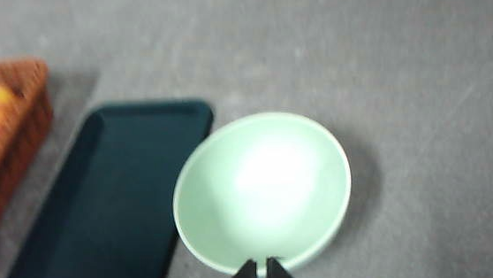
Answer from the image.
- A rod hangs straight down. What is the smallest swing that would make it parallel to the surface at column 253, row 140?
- 26°
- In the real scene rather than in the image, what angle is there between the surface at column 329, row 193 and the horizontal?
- 57°
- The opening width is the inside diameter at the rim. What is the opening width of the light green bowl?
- 13.1 centimetres
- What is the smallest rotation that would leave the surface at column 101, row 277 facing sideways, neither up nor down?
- 90°
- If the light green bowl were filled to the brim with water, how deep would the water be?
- 5.4 centimetres
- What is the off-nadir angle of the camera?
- 40°
